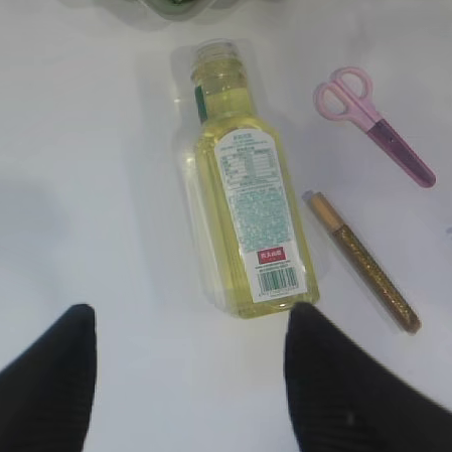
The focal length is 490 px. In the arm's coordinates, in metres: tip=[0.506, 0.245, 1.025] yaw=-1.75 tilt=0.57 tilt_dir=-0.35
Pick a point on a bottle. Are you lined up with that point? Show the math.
Bottle: pixel (248, 218)
Going straight down, the gripper lands at: (149, 314)
Error right in the image: about 0.062 m
Error up in the image: about 0.065 m
Image right, in the arm's axes = (cos(yaw), sin(yaw)) = (cos(-1.75), sin(-1.75)) = (-0.178, -0.984)
Image up, in the arm's axes = (-sin(yaw), cos(yaw)) = (0.984, -0.178)
Move = error right * image right + error up * image up = 0.062 * (-0.178, -0.984) + 0.065 * (0.984, -0.178) = (0.053, -0.073) m
New position = tip + move = (0.506, 0.245) + (0.053, -0.073) = (0.559, 0.172) m
Length of the move = sqrt(0.053^2 + (-0.073)^2) = 0.090 m
Lined up (within 0.02 m)? 0.090 >= 0.02, so no
